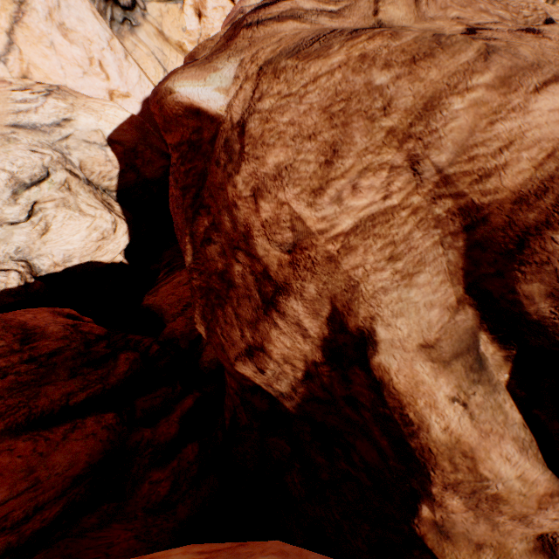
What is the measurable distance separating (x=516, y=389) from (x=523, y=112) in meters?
3.88

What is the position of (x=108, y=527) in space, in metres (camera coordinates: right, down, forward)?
(-4.22, 6.14, 6.90)

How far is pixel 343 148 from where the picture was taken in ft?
13.9

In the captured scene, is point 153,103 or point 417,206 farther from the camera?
point 153,103

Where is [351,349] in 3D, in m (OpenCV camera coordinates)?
(1.19, 1.16, 4.62)

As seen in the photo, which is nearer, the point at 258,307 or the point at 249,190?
the point at 249,190

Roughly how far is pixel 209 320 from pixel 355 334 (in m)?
4.41

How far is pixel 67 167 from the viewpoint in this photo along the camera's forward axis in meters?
11.0

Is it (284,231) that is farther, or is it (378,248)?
(284,231)

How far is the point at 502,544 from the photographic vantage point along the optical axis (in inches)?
170

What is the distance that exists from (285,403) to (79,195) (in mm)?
11613

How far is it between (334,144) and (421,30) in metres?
3.26

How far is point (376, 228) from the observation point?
4.16 metres

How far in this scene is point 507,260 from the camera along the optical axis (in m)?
3.61

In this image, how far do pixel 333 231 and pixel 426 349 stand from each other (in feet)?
7.08

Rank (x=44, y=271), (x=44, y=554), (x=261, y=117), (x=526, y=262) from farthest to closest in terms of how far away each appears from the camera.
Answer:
1. (x=44, y=271)
2. (x=44, y=554)
3. (x=261, y=117)
4. (x=526, y=262)

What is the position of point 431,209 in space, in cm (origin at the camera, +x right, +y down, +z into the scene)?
(223, -104, 412)

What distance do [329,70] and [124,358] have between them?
1008 cm

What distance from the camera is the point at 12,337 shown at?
7883mm

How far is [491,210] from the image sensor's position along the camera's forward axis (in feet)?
12.3

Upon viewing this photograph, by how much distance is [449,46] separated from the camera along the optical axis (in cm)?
399

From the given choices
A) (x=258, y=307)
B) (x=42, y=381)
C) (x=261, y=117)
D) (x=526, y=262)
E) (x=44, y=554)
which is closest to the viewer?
(x=526, y=262)

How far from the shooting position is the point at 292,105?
4.43 m
